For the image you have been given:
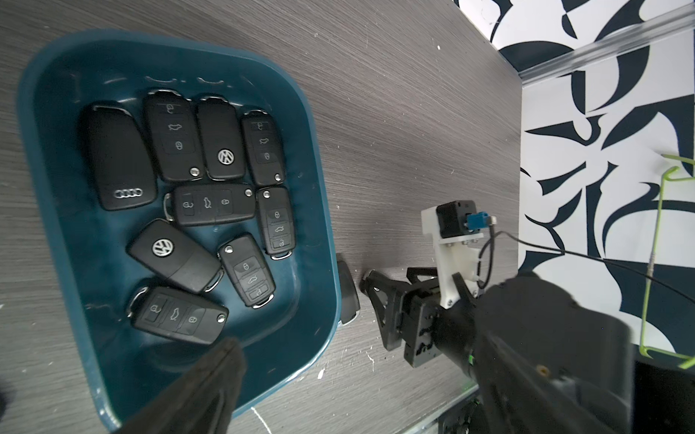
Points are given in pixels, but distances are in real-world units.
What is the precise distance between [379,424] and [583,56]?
882mm

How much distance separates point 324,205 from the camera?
228 millimetres

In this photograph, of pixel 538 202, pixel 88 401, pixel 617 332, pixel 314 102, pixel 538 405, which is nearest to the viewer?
pixel 538 405

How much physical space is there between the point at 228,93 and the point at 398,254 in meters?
0.29

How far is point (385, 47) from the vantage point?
1.211 ft

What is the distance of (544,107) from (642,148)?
227mm

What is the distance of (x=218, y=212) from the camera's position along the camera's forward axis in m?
0.22

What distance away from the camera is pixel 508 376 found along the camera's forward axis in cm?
7.3

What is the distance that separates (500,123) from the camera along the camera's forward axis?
613 mm

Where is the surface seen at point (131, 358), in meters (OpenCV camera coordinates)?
(-0.155, 0.095, 0.187)

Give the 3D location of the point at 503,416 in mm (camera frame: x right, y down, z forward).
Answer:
(50, 59, 79)

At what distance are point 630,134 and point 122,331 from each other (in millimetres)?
916

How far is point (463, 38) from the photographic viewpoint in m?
0.51

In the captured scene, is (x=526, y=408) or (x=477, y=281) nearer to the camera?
(x=526, y=408)

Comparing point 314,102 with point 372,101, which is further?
point 372,101

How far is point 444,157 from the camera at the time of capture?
459 mm

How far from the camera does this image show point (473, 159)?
528 millimetres

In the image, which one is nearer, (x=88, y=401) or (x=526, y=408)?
(x=526, y=408)

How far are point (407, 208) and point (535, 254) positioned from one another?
0.53 meters

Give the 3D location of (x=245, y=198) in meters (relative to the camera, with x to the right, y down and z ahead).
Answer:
(-0.092, -0.016, 0.230)

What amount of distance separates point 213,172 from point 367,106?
0.726 ft

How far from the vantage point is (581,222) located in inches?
24.03

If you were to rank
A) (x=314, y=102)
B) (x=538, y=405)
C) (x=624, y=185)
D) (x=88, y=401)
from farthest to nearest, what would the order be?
(x=624, y=185) → (x=314, y=102) → (x=88, y=401) → (x=538, y=405)
